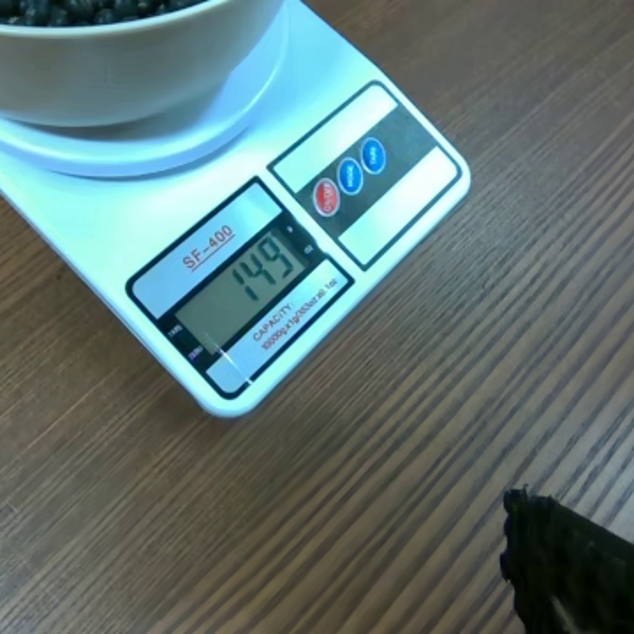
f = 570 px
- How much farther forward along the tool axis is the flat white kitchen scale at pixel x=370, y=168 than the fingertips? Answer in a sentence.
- Looking down the gripper's axis, the fingertips are behind the flat white kitchen scale at pixel x=370, y=168 by 6.4 in.
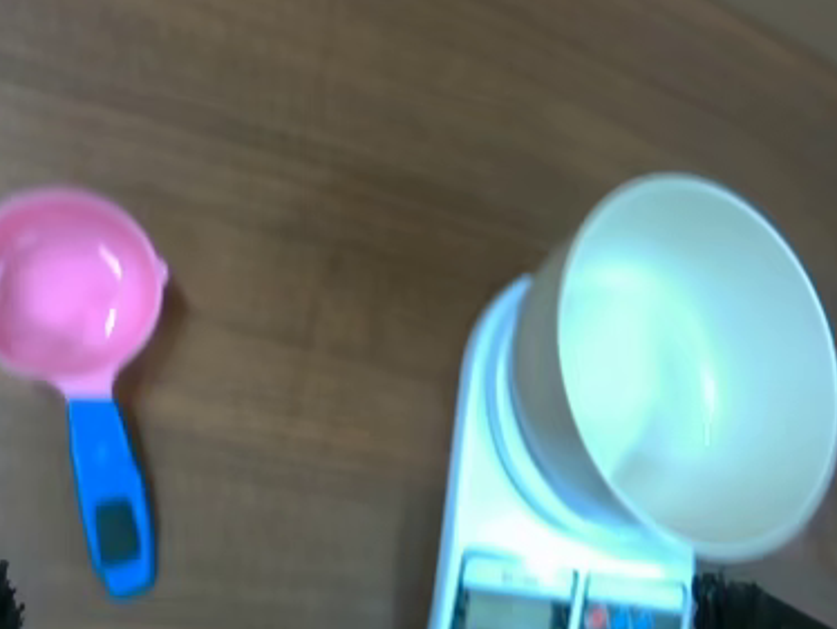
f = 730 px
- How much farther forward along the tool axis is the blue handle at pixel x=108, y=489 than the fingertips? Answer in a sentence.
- Looking down the gripper's axis, the fingertips are behind the blue handle at pixel x=108, y=489 by 6.5 in.
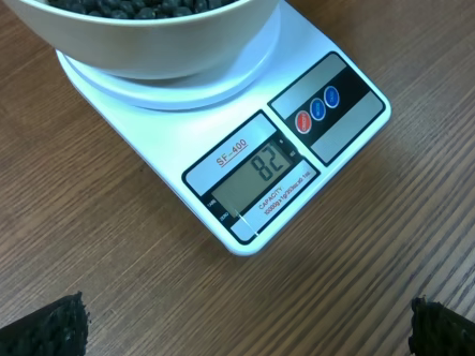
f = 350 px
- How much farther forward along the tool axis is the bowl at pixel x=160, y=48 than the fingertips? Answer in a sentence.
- Looking down the gripper's axis, the fingertips are behind the bowl at pixel x=160, y=48 by 3.5 in.
